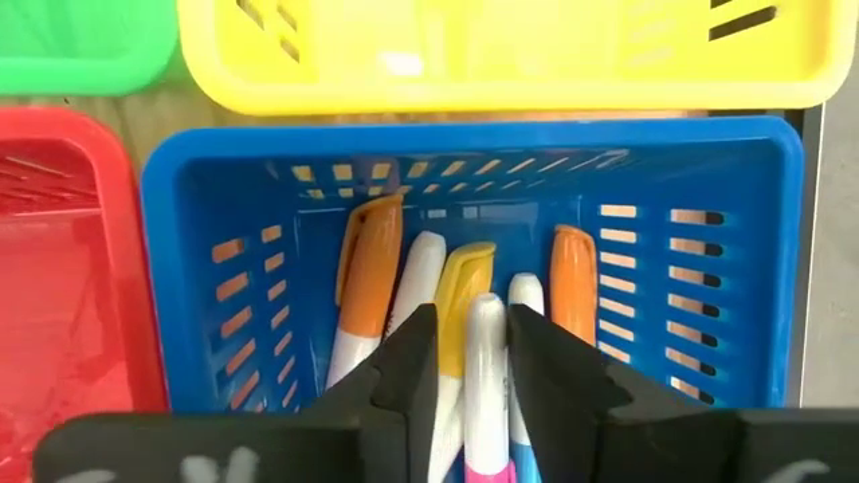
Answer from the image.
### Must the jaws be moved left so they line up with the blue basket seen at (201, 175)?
yes

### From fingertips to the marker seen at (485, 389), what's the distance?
My estimate: 0.02 metres.

